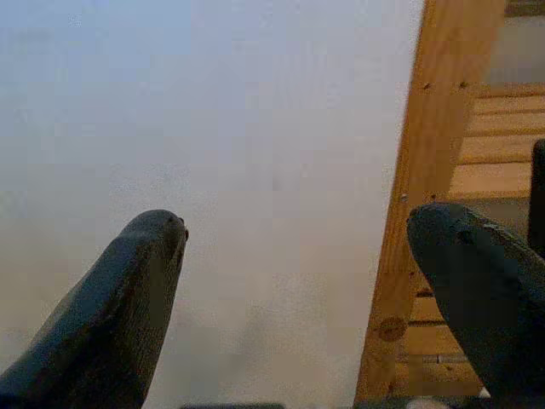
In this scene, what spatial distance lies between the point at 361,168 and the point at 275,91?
0.099m

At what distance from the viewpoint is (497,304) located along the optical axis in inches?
2.68

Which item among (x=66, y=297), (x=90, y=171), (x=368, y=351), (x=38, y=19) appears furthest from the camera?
(x=368, y=351)

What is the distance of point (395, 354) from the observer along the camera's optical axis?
1.680 ft

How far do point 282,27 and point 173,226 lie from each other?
19.6 cm

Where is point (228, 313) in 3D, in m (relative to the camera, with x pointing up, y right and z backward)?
(-0.137, -0.052, -0.410)

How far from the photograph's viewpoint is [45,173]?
0.310 metres

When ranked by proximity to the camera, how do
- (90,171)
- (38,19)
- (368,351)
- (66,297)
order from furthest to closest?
1. (368,351)
2. (90,171)
3. (38,19)
4. (66,297)

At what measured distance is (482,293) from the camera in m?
0.072

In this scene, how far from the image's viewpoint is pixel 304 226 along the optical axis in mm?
333

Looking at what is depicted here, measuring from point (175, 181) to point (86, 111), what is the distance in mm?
91

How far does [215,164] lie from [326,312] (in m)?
0.222

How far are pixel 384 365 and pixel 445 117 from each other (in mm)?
386

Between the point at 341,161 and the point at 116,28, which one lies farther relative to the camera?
the point at 341,161

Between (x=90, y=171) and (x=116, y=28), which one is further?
(x=90, y=171)

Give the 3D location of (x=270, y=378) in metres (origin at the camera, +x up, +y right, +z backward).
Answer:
(-0.253, -0.002, -0.481)

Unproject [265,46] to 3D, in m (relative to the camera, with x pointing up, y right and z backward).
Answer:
(0.110, -0.005, -0.243)

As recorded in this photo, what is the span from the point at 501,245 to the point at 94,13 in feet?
0.892

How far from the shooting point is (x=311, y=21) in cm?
23.4

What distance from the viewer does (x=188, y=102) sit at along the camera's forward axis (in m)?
0.267

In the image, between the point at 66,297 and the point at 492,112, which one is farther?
the point at 492,112

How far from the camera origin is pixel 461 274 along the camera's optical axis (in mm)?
78

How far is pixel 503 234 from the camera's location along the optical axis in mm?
72
